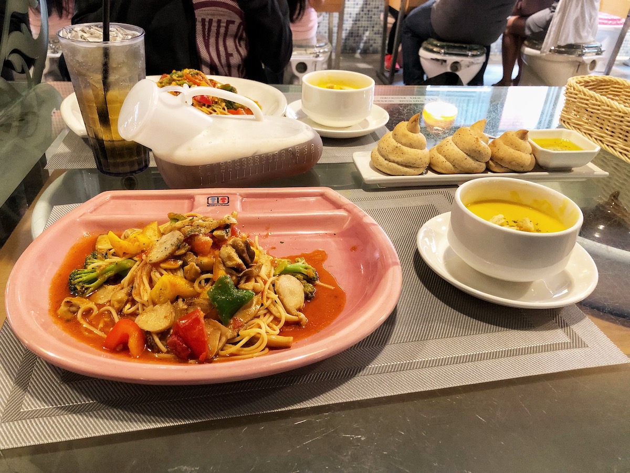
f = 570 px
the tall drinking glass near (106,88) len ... 14.6 centimetres
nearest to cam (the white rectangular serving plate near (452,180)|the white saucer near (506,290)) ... The white saucer
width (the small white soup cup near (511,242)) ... 9.5 centimetres
